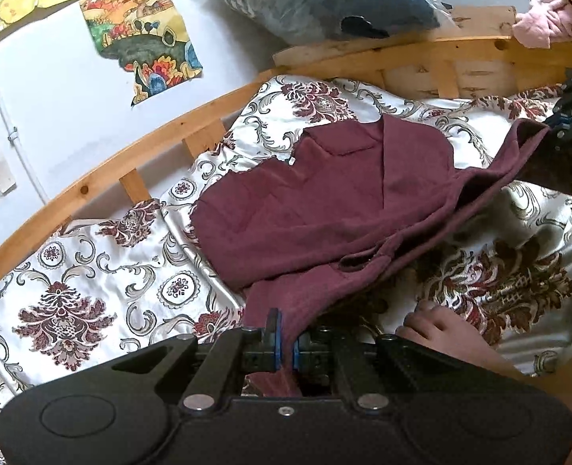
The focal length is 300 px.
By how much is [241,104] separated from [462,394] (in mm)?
850

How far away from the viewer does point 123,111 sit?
63.6 cm

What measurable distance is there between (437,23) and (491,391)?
2.074 ft

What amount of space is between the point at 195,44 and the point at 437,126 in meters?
0.698

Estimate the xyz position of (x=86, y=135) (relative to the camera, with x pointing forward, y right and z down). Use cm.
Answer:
(58.5, -49.0, -24.3)

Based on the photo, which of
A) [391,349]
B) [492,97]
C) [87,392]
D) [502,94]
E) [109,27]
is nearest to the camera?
[87,392]

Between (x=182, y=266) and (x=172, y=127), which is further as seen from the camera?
(x=172, y=127)

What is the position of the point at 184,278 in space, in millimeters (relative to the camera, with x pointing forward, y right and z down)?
(424, -152, 68)

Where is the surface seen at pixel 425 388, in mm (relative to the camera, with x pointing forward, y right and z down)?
(59, 34, 37)

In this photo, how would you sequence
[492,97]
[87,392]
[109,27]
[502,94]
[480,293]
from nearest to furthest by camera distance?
[87,392]
[480,293]
[492,97]
[502,94]
[109,27]

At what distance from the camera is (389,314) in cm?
26.5

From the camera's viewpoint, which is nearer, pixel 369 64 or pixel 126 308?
pixel 126 308

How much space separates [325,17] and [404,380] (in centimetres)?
72.9

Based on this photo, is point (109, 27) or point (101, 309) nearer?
point (101, 309)

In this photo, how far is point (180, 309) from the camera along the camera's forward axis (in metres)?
0.377

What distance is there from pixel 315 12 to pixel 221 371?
74.6cm

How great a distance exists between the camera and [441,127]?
1.463 feet

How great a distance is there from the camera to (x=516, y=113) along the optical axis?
33.8cm

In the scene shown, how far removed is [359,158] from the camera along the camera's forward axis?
0.508 metres

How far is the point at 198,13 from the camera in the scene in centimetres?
69.3

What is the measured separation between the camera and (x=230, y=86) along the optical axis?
2.710ft

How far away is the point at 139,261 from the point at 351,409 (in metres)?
0.531

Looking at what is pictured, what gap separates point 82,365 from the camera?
297 millimetres
